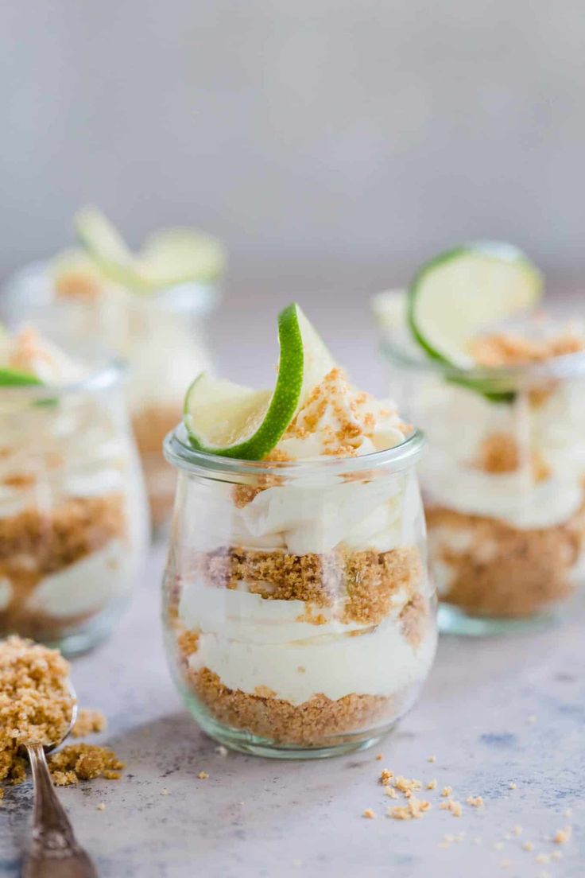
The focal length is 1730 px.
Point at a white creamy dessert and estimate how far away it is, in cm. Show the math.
Position in the image: (306, 580)
Edges: (277, 745), (343, 374)
Span in pixels = √((343 - 277)² + (745 - 374)²) = 377 px
Actual span ≈ 9.3 cm
Distance = focal length × actual span / span in pixels = 1730 × 9.3 / 377 = 42.7 cm
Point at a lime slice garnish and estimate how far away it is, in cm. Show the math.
Position in the image: (259, 409)
Edges: (199, 449), (322, 340)
Span in pixels = √((322 - 199)² + (449 - 340)²) = 164 px
Actual span ≈ 4.1 cm
Distance = focal length × actual span / span in pixels = 1730 × 4.1 / 164 = 43.2 cm
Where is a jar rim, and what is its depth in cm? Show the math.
Position in the image: (289, 469)
Edges: (166, 458), (418, 458)
Span in pixels = 418 - 166 = 252 px
Actual span ≈ 6.2 cm
Distance = focal length × actual span / span in pixels = 1730 × 6.2 / 252 = 42.6 cm
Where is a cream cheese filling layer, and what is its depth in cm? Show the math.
Position in the image: (300, 650)
Edges: (183, 619), (428, 669)
Span in pixels = √((428 - 183)² + (669 - 619)²) = 250 px
Actual span ≈ 6.1 cm
Distance = focal length × actual span / span in pixels = 1730 × 6.1 / 250 = 42.2 cm
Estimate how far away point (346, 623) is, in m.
0.422
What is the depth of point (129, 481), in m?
0.524
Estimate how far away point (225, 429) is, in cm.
43.6
